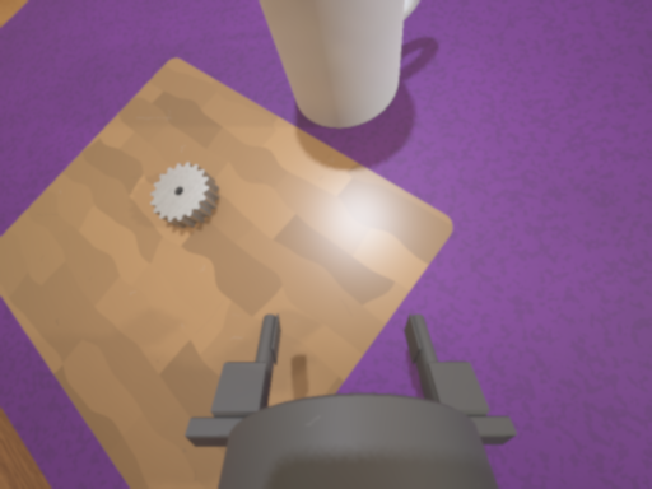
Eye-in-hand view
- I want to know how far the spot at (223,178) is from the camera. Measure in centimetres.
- 21.4 centimetres
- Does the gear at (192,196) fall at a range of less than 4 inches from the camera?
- nope
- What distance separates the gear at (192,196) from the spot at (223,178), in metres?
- 0.029 metres
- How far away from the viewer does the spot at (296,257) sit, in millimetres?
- 186 millimetres
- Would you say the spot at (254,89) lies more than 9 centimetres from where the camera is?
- yep
